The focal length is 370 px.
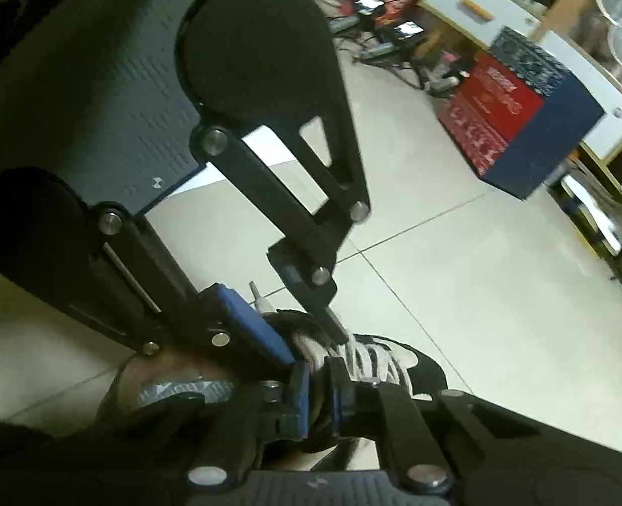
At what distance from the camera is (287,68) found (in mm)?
88

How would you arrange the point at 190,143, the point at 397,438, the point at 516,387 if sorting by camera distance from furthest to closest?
1. the point at 516,387
2. the point at 190,143
3. the point at 397,438

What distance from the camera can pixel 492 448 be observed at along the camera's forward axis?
5.7cm

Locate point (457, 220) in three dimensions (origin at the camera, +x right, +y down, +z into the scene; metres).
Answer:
(0.223, -0.052, 0.534)

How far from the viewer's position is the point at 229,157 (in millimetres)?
96

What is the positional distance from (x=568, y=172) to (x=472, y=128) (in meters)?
0.498

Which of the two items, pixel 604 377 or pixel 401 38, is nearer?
pixel 604 377

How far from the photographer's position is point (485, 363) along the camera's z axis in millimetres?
367

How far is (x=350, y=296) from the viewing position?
1.115ft

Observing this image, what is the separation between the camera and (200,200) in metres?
0.333

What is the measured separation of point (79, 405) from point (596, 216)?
3.943 feet

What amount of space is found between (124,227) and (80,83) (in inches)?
1.67

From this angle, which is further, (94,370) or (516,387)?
(516,387)

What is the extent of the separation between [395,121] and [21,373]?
0.692m

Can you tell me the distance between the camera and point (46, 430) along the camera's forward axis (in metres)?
0.163

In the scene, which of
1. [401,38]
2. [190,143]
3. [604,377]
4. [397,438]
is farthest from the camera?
[401,38]

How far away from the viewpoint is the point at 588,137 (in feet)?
2.639

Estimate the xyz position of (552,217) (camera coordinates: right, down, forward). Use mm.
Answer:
(628, -102, 821)

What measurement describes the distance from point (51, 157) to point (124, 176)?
0.85 inches

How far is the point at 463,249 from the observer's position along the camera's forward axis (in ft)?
1.603

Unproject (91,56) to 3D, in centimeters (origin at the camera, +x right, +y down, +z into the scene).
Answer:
(-5.1, -4.7, 6.7)

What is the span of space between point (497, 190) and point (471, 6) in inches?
26.78

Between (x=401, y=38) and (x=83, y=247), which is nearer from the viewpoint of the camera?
(x=83, y=247)
